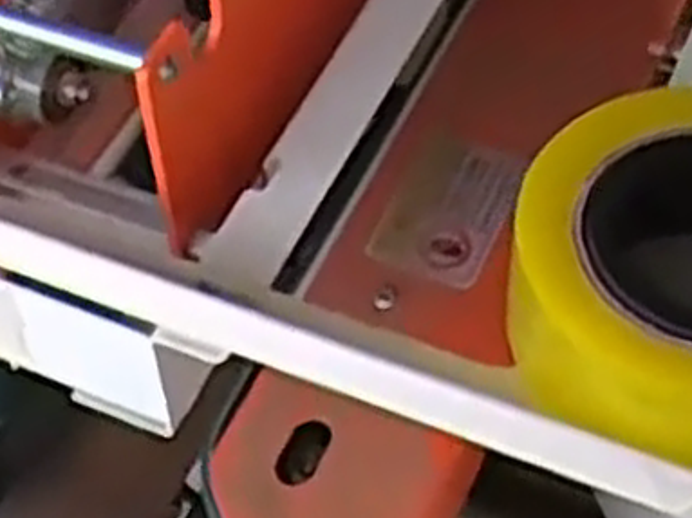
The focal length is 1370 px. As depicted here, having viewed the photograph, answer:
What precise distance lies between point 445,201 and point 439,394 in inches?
9.56

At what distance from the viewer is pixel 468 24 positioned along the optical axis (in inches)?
27.91

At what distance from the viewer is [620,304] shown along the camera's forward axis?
14.60 inches

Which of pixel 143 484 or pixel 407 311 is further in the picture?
pixel 143 484

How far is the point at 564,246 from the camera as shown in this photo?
0.381 meters

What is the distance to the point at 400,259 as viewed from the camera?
60.5 centimetres

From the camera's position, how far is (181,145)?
44.7 cm

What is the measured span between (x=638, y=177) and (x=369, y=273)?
169 mm

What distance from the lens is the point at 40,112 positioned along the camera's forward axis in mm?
501

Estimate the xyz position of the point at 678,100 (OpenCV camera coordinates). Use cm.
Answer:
(9.9, -4.7, 41.3)

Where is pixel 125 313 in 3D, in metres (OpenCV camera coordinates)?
(-0.070, 0.017, 0.433)

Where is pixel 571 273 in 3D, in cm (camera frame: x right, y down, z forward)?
(6.2, 0.4, 37.7)

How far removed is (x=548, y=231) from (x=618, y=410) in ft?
0.173

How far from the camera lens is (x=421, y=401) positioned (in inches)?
15.73

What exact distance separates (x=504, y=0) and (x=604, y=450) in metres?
0.385

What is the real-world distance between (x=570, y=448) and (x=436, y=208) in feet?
0.839

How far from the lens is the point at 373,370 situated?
0.402 meters

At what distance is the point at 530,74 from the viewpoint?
690 millimetres

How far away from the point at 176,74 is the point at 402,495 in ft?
0.691
